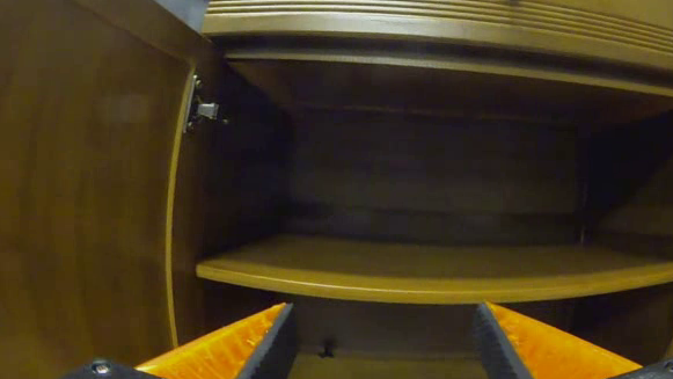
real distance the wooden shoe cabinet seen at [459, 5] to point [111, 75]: 0.268 metres
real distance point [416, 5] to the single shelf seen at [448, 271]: 0.294 metres
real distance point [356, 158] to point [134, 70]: 0.432 metres
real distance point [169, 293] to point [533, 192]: 0.559 metres
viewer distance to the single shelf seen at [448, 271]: 0.367 metres
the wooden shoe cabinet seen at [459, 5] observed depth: 0.254 metres
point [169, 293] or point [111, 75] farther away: point [169, 293]
